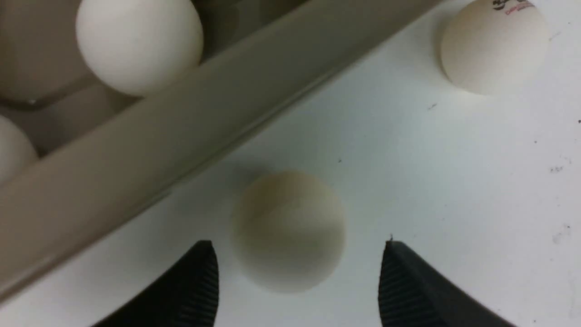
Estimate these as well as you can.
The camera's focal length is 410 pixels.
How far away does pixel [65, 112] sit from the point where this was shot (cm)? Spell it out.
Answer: fifteen centimetres
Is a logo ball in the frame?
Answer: yes
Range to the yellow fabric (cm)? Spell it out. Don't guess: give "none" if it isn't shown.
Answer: none
